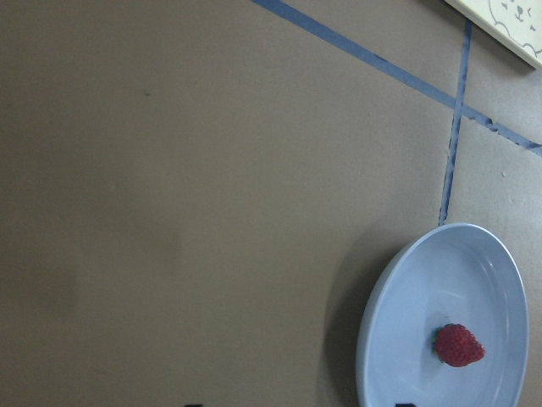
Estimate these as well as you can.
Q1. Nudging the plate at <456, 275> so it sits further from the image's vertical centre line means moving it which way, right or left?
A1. right

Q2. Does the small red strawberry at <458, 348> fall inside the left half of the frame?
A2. no

